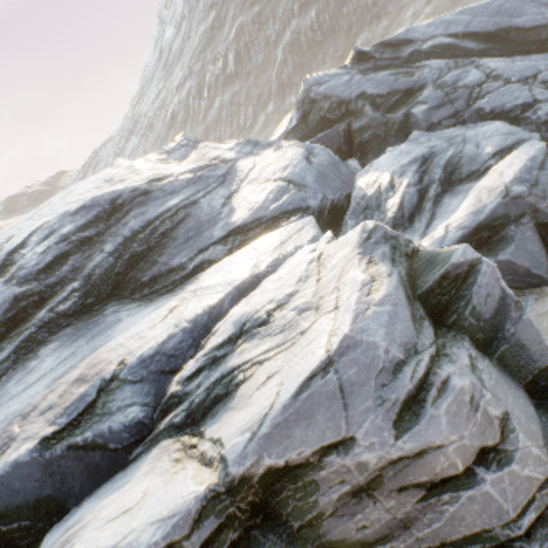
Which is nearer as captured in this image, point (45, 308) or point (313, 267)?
point (313, 267)

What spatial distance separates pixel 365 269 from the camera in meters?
7.38

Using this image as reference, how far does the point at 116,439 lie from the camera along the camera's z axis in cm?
878

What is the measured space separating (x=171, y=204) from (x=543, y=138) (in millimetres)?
12135

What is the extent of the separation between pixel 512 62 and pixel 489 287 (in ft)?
48.5

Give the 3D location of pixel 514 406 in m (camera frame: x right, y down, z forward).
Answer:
(2.87, 1.54, 6.33)

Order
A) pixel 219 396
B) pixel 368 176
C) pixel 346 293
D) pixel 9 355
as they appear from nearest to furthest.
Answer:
pixel 346 293, pixel 219 396, pixel 9 355, pixel 368 176

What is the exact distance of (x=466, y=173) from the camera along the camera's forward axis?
1392cm

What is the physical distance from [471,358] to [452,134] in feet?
36.3

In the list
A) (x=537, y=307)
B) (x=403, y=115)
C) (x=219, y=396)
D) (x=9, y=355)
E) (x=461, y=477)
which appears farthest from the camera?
(x=403, y=115)

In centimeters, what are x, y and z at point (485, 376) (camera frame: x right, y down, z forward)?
(257, 120, 640)

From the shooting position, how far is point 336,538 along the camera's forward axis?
605 centimetres

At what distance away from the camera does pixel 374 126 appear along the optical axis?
66.9 feet

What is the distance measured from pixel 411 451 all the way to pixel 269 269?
19.6 ft

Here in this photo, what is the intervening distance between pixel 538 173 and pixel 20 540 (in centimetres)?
1255

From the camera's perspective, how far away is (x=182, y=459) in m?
7.55

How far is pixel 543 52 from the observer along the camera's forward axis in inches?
778

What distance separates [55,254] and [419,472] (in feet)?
40.6

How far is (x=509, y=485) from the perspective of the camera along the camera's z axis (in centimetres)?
568

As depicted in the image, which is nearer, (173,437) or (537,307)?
(173,437)

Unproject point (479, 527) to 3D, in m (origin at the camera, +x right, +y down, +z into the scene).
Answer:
(2.20, 2.65, 5.83)

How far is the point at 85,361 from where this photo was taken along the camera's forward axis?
1092 cm

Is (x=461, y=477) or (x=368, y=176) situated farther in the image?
(x=368, y=176)
